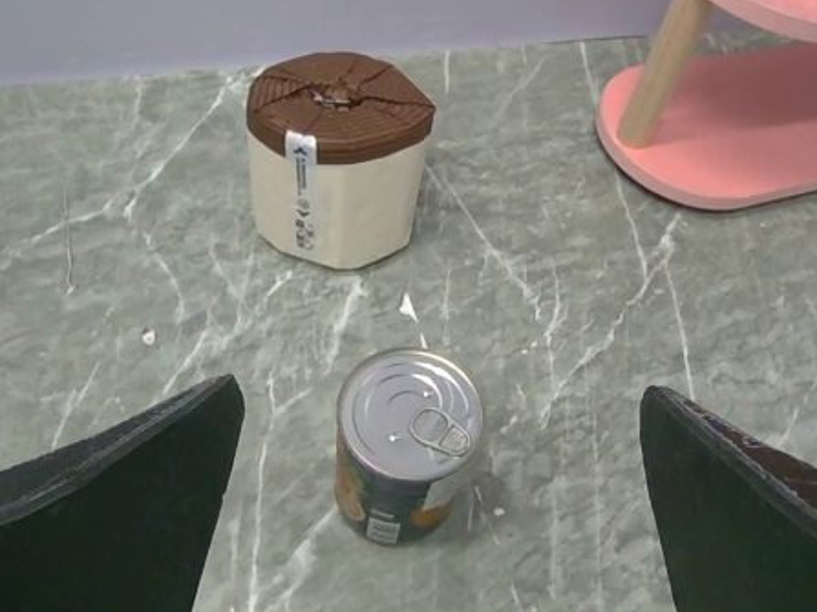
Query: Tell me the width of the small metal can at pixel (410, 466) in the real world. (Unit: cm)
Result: 6.9 cm
